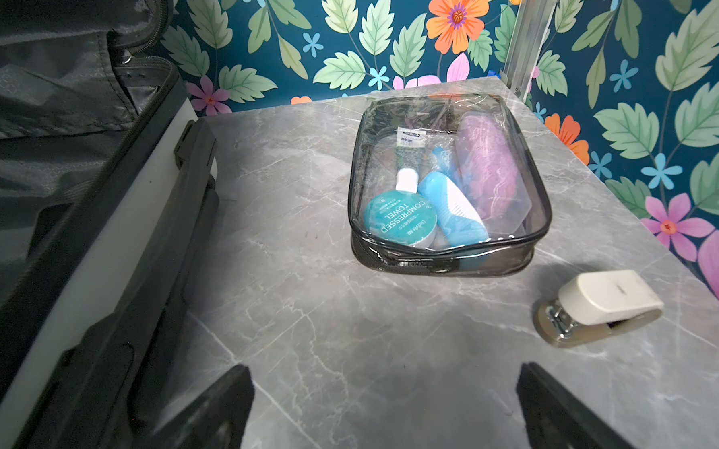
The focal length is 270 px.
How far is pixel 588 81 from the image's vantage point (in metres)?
0.301

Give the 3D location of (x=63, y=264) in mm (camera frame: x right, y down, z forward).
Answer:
(-121, 15, 122)

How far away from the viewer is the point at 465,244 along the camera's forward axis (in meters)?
0.180

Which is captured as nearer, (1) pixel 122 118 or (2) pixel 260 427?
(2) pixel 260 427

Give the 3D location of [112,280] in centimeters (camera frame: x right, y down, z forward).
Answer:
(-12.2, 2.6, 14.5)

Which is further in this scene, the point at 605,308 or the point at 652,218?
the point at 652,218

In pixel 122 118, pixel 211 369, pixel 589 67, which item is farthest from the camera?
pixel 589 67

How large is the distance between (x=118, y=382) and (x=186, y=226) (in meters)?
0.090

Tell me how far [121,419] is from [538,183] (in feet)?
0.848

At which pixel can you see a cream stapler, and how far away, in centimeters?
[602,305], 12.8 centimeters

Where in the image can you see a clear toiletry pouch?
(447, 188)

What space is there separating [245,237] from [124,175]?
100 mm

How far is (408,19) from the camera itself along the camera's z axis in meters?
0.357

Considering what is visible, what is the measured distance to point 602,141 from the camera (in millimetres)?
294

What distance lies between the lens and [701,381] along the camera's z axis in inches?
5.36

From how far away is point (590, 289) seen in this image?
0.435ft

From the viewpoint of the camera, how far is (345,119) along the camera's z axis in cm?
36.0

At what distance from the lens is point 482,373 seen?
6.17 inches

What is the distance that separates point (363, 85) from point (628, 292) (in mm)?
388
